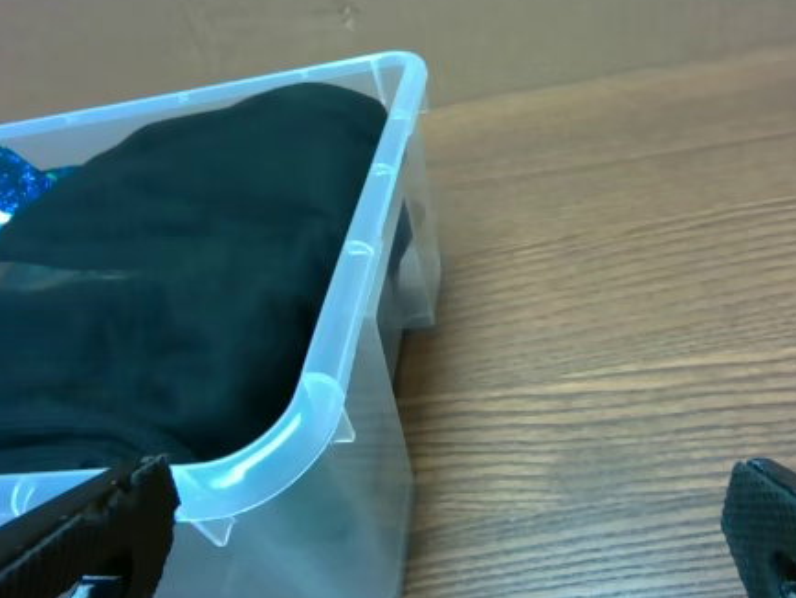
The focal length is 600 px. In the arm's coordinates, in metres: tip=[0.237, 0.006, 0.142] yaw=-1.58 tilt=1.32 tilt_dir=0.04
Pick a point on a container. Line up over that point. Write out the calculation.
Container: pixel (294, 512)
Going straight down, the gripper lands: below the picture
Error right in the picture: about -0.057 m
Error up in the picture: about 0.034 m
Picture right, in the arm's axes = (cos(yaw), sin(yaw)) = (cos(-1.58), sin(-1.58)) = (-0.009, -1.000)
Picture up, in the arm's axes = (-sin(yaw), cos(yaw)) = (1.000, -0.009)
Move = error right * picture right + error up * picture up = -0.057 * (-0.009, -1.000) + 0.034 * (1.000, -0.009) = (0.035, 0.057) m
Goal = tip + move = (0.237, 0.006) + (0.035, 0.057) = (0.272, 0.063) m
Distance to move = sqrt(0.035^2 + 0.057^2) = 0.067 m
Lined up before the move (within 0.02 m)? 0.067 >= 0.02, so no
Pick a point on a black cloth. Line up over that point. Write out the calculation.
Black cloth: pixel (114, 354)
Going straight down, the gripper lands: below the picture
Error right in the picture: about -0.121 m
Error up in the picture: about 0.082 m
Picture right, in the arm's axes = (cos(yaw), sin(yaw)) = (cos(-1.58), sin(-1.58)) = (-0.009, -1.000)
Picture up, in the arm's axes = (-sin(yaw), cos(yaw)) = (1.000, -0.009)
Move = error right * picture right + error up * picture up = -0.121 * (-0.009, -1.000) + 0.082 * (1.000, -0.009) = (0.083, 0.120) m
Goal = tip + move = (0.237, 0.006) + (0.083, 0.120) = (0.320, 0.126) m
Distance to move = sqrt(0.083^2 + 0.120^2) = 0.146 m
Lined up before the move (within 0.02 m)? 0.146 >= 0.02, so no
